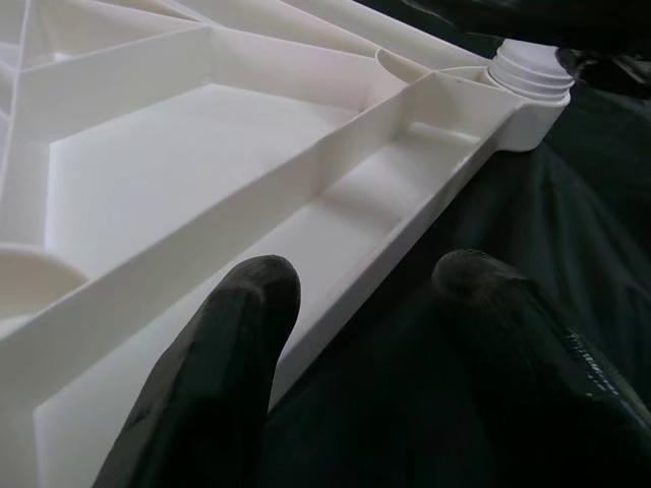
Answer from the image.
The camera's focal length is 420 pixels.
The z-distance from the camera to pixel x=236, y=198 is 140 mm.
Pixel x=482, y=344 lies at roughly 75 mm from the camera.
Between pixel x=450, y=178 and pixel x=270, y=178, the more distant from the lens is pixel x=450, y=178.
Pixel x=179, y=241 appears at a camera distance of 123 mm.
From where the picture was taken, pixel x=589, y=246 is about 206 mm away.
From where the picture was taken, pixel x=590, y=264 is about 198 mm away.
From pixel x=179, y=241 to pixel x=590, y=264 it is 185 mm.
